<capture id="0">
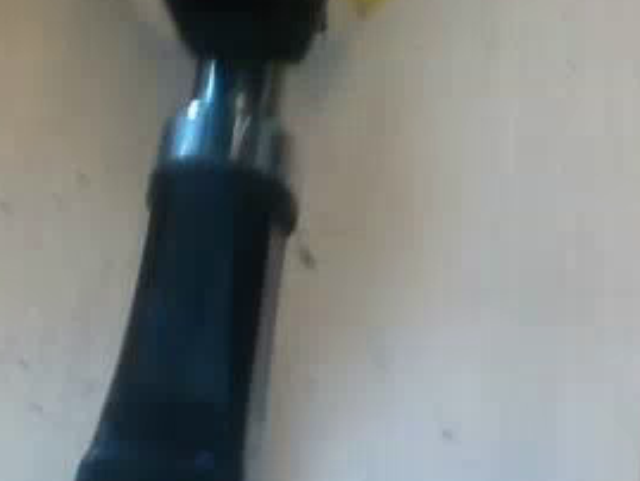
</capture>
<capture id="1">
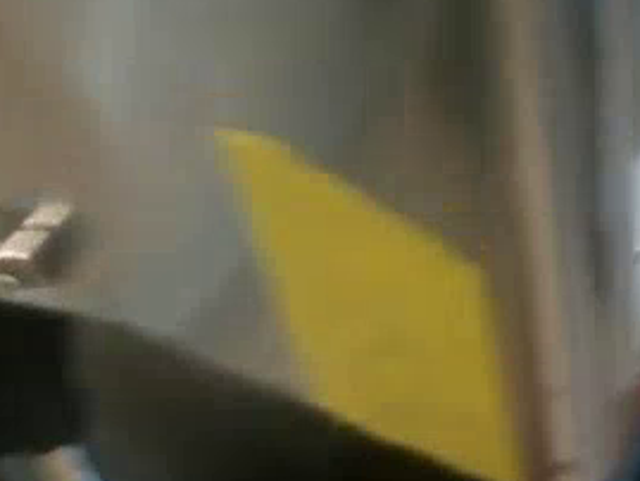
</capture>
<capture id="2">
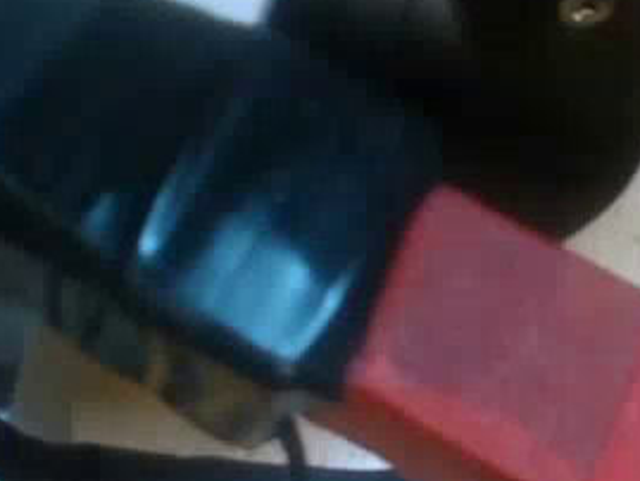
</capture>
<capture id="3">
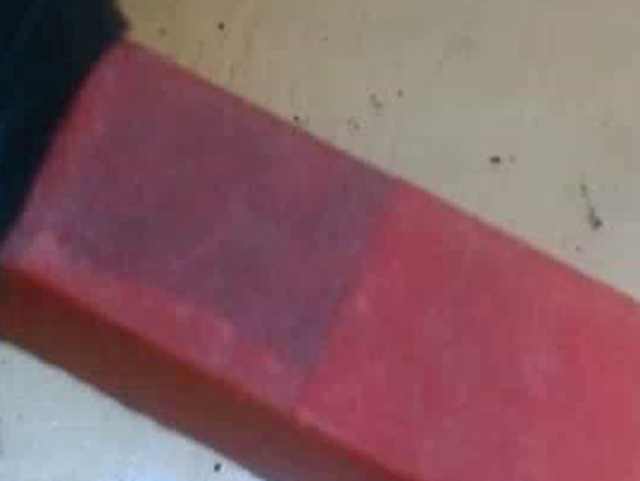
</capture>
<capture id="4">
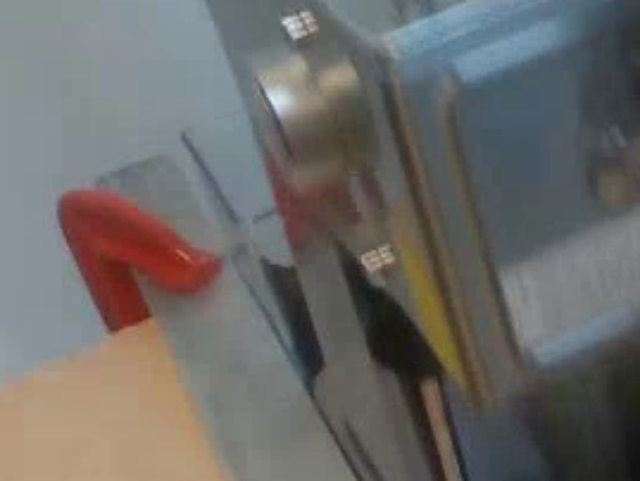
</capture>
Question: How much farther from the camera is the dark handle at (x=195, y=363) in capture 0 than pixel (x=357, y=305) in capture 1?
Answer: 10.8 cm

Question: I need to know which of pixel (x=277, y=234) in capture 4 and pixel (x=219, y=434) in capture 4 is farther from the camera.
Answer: Pixel (x=277, y=234) in capture 4

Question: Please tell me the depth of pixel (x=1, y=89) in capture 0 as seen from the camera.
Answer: 36.2 cm

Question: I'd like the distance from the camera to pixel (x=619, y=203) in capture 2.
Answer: 33.2 cm

